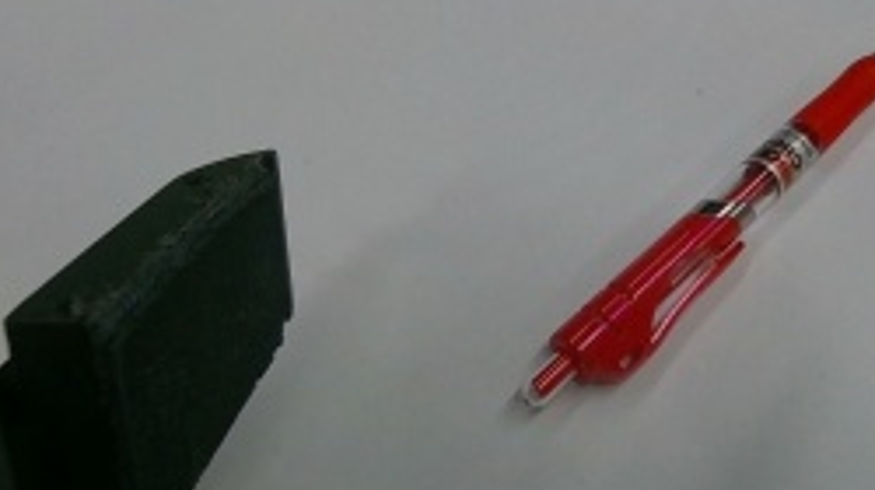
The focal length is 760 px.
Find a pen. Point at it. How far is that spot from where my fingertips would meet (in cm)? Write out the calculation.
Where the fingertips would meet: pixel (607, 187), depth ≈ 11.4 cm
Pen: pixel (600, 344), depth ≈ 15.4 cm
Ahead = object depth - fingertip depth = 15.4 - 11.4 = 4.0 cm
Right of the fingertips ≈ 0.2 cm
Down from the fingertips ≈ 3.5 cm
Straight-line distance = sqrt(ahead^2 + right^2 + down^2) = sqrt(4.0^2 + 0.2^2 + 3.5^2) = 5.3 cm
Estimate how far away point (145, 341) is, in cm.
6.4
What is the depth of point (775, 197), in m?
0.19
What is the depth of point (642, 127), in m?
0.20
